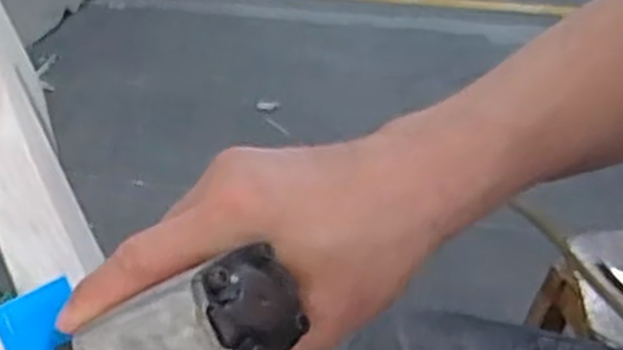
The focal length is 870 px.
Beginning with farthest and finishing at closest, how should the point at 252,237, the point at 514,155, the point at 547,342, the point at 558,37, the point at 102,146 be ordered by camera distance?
the point at 102,146, the point at 547,342, the point at 558,37, the point at 514,155, the point at 252,237

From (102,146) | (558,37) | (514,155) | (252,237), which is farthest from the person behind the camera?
(102,146)

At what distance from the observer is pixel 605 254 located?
1049 millimetres

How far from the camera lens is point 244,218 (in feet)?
1.153

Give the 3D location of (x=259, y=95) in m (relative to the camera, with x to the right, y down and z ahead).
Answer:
(-0.176, -0.267, 2.915)

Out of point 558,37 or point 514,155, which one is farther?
point 558,37

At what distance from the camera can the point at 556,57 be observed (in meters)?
0.419

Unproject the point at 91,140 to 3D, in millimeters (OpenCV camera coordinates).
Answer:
(-634, -97, 2466)

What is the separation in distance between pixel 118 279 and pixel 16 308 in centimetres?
8.8

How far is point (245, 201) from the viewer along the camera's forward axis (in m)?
0.358

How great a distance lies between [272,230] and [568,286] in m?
0.757

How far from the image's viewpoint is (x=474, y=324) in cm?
72.2

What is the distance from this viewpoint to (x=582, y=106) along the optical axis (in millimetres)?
400

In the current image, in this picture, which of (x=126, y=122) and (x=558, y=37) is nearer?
(x=558, y=37)

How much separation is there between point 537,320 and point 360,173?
0.733 meters

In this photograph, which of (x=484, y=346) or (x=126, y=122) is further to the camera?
(x=126, y=122)

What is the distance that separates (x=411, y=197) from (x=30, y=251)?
201 mm

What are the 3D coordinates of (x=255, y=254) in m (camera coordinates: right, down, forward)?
(-0.022, 0.031, 0.338)

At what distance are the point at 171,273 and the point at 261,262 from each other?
41 mm

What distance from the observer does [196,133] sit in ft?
8.509

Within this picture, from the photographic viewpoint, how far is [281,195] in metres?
0.366

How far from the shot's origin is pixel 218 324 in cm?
31.6

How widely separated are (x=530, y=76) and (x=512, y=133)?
3.7cm
